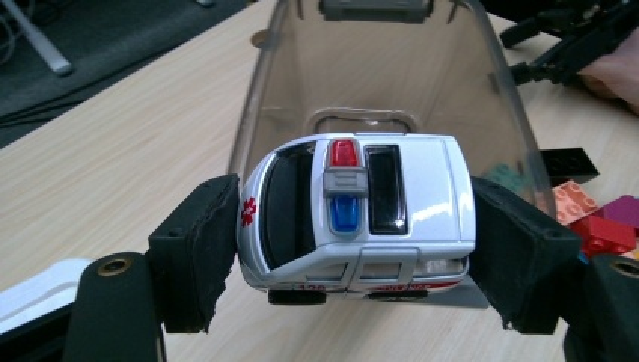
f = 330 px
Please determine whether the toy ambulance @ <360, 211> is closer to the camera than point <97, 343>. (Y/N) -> N.
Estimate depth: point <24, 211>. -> 31.1 cm.
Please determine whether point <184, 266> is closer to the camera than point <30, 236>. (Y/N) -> Y.
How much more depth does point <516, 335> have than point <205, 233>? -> 17.2 cm.
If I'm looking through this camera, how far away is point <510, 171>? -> 17.8 cm.
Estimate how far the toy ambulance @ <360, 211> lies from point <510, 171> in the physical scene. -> 14.0 cm.
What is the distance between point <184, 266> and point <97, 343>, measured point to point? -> 2.1 cm.
